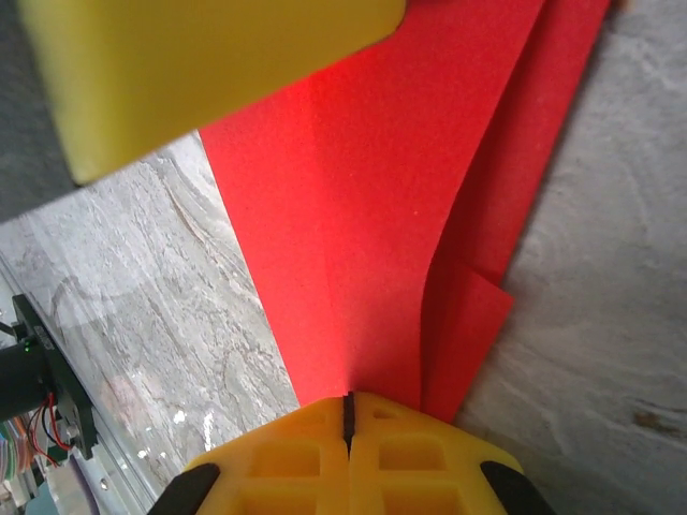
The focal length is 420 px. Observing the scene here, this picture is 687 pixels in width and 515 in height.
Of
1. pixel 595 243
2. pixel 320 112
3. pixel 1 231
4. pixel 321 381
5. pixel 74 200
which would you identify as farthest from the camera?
pixel 1 231

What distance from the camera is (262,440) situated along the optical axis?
71 mm

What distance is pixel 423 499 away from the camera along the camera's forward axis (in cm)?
5.9

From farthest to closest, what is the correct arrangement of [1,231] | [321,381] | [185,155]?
1. [1,231]
2. [185,155]
3. [321,381]

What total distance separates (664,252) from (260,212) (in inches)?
3.14

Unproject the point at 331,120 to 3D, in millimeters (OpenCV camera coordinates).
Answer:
(-3, -26, 79)

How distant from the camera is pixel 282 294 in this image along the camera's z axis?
0.104 m

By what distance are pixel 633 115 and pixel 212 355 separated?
0.444 ft

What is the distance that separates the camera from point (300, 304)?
10.0 cm

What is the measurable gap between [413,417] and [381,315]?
0.064 feet

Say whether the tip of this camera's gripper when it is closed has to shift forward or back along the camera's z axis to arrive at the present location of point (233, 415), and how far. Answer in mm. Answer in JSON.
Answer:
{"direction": "forward", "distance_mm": 52}

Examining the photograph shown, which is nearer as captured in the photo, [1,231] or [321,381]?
[321,381]

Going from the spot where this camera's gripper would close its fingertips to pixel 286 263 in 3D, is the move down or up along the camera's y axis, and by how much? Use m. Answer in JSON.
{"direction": "up", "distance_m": 0.034}

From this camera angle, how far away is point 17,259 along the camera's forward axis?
0.405 m

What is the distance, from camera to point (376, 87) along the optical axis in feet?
0.229

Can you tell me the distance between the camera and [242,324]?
125mm

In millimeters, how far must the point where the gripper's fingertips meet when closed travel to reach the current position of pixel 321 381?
12

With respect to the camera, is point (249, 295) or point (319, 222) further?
point (249, 295)

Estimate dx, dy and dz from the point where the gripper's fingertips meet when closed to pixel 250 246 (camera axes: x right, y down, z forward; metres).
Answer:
(-0.025, -0.038, 0.015)

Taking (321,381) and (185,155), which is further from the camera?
(185,155)

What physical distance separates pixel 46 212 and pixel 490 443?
30.4 cm

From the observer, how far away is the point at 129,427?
25.4 centimetres

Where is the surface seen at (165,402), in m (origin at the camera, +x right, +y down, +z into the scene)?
(-0.083, 0.067, 0.193)

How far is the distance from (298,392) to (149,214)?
0.090m

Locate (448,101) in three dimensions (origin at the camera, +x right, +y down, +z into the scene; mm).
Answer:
(15, -23, 62)

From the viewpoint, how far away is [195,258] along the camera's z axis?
136 millimetres

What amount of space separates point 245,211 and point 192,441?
12.5 cm
